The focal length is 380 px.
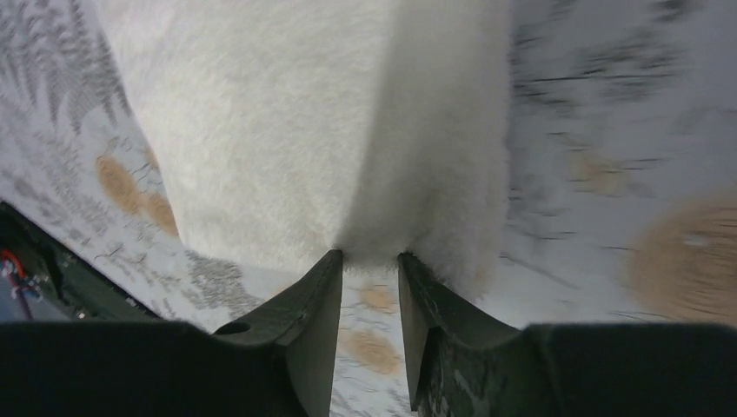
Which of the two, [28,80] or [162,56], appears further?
[28,80]

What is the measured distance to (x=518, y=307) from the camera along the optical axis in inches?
5.54

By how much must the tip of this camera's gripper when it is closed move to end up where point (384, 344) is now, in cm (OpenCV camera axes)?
(0.7, 4.7, 3.6)

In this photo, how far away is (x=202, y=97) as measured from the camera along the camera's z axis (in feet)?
0.537

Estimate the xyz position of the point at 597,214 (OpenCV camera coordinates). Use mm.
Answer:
(68, 0, 112)

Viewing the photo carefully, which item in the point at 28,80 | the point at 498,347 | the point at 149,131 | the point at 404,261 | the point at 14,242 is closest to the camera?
the point at 498,347

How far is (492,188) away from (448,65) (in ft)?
0.136

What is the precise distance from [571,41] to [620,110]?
0.022 meters

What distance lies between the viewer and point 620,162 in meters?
0.103

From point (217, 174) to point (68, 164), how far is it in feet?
0.489

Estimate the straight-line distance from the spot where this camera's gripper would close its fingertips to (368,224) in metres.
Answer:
0.014

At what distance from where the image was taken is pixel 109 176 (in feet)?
0.770

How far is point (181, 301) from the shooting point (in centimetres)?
26.6

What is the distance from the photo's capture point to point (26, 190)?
306 millimetres

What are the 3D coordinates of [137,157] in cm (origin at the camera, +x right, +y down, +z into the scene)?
(-13.2, -3.1, 21.0)

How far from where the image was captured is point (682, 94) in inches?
3.56

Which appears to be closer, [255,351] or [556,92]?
[255,351]

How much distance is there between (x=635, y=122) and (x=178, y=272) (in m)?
0.257

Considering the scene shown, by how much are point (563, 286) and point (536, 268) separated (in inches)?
0.41

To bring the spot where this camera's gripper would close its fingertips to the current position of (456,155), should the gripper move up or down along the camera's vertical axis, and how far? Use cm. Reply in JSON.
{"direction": "up", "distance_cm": 3.6}

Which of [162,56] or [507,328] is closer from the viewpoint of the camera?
[507,328]

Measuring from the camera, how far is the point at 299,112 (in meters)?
0.145

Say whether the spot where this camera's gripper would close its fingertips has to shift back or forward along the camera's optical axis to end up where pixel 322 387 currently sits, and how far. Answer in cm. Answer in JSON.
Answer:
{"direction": "back", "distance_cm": 5.7}

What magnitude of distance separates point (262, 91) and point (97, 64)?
0.353 feet

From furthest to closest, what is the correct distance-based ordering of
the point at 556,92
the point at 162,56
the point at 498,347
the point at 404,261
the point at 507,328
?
the point at 162,56
the point at 404,261
the point at 556,92
the point at 507,328
the point at 498,347

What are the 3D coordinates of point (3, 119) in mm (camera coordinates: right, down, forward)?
(-263, -67, 267)

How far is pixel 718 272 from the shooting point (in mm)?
105
